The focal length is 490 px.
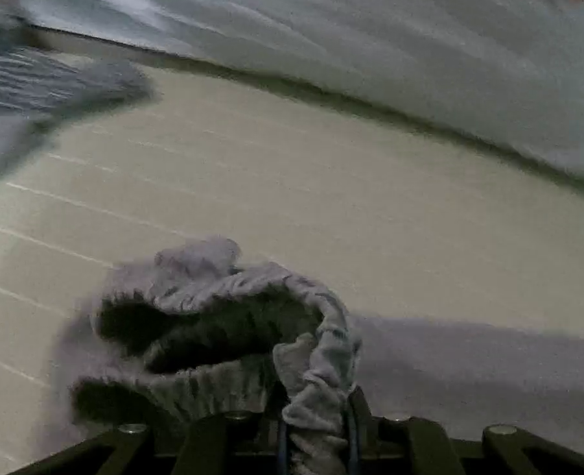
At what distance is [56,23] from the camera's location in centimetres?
50.5

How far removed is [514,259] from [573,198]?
15.6 cm

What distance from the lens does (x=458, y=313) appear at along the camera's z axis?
1.018 feet

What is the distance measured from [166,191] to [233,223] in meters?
0.062

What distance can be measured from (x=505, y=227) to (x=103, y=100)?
390 mm

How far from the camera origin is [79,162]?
37.3cm

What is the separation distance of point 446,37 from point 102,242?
13.30 inches

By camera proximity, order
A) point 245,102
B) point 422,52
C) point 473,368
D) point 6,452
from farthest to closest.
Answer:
point 245,102 > point 422,52 > point 473,368 > point 6,452

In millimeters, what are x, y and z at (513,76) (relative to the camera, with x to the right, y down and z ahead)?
(204, -155, 403)

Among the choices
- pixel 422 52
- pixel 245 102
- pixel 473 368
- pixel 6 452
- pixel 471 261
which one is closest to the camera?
pixel 6 452

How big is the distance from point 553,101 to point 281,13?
275 millimetres

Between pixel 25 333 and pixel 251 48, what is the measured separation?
349 millimetres

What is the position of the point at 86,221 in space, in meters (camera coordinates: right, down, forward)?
(-0.147, -0.013, 0.324)

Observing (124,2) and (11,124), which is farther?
(124,2)

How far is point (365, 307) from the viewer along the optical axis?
0.302m

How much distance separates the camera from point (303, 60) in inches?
18.20

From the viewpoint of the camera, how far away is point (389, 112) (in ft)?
1.655

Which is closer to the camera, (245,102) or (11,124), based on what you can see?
(11,124)

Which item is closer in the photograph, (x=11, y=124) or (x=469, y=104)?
(x=11, y=124)

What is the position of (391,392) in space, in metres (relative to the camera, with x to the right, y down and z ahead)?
(0.055, 0.087, 0.257)

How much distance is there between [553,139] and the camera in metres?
0.432

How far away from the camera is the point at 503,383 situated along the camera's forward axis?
26.9 cm

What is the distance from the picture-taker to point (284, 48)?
0.457 meters
